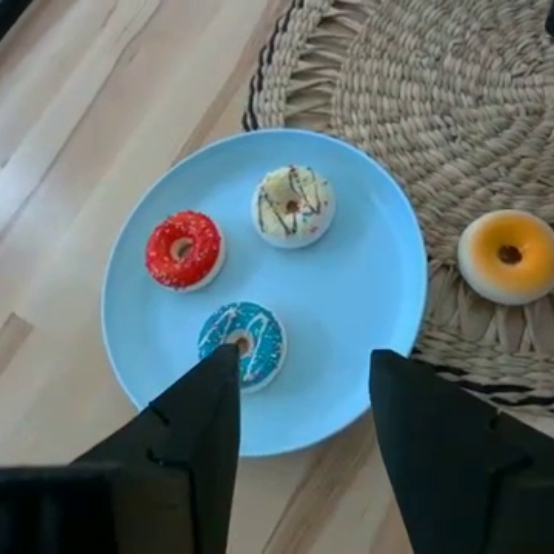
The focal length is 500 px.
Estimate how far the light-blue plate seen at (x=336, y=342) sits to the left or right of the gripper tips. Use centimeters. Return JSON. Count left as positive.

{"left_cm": -2.8}

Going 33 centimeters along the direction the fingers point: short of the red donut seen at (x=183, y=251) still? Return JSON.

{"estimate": false}

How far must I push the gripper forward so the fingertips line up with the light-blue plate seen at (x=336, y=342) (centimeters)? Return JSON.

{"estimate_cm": 15.2}

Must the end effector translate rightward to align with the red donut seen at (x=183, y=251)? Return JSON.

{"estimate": false}

